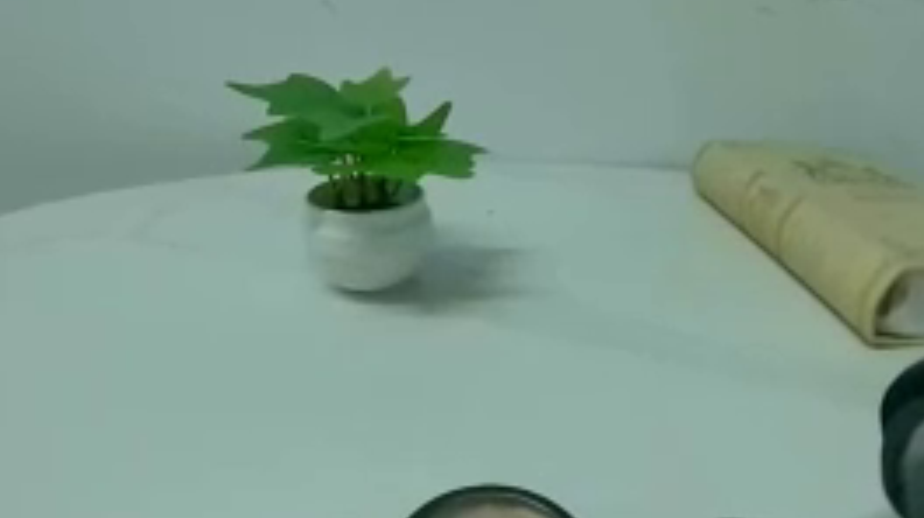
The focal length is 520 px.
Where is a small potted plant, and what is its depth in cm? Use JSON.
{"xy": [348, 131], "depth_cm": 18.2}
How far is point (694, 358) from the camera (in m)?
0.218
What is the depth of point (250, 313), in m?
0.224
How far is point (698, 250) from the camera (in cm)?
31.9
